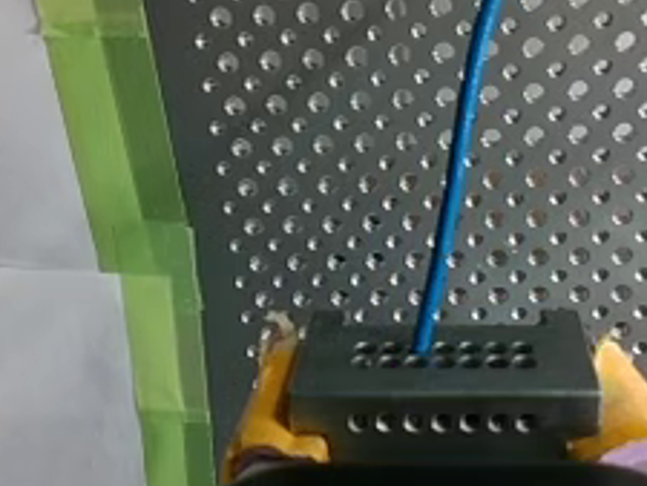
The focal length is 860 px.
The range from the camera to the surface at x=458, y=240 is 16 inches.
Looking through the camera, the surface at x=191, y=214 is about 17 inches away.
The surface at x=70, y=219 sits 18 inches from the camera.
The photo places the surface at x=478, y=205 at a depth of 16 inches.
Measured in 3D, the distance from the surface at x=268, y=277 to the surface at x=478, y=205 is 4 inches.
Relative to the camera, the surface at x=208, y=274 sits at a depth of 18 inches.
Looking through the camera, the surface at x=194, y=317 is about 18 inches away.
